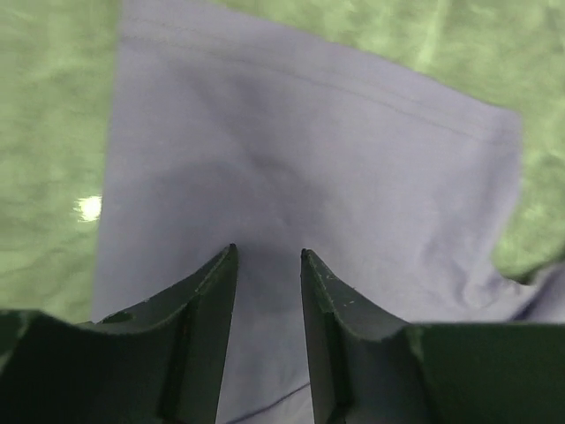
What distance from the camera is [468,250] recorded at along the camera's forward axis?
0.186 m

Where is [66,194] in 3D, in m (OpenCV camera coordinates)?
(-0.085, -0.008, 0.135)

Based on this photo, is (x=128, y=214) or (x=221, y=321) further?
(x=128, y=214)

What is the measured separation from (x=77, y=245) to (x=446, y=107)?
0.179m

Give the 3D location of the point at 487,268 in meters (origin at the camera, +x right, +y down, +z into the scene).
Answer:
(0.115, 0.030, 0.191)

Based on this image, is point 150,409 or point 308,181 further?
point 308,181

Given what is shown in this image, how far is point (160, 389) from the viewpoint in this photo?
0.062m

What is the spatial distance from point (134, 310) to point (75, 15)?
0.115 metres

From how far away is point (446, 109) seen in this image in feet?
0.558

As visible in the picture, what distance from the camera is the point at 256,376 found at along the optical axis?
16.6 cm

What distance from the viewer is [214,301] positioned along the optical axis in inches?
4.09

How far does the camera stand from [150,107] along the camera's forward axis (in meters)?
0.138

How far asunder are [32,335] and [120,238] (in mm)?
116

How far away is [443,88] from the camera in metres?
0.168

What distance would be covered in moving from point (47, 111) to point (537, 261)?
0.257m

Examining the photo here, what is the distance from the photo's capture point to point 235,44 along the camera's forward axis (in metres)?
0.142

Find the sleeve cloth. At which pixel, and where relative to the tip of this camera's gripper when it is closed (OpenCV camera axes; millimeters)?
[309, 141], offset (19, -50, 6)

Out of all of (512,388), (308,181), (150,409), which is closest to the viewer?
(512,388)
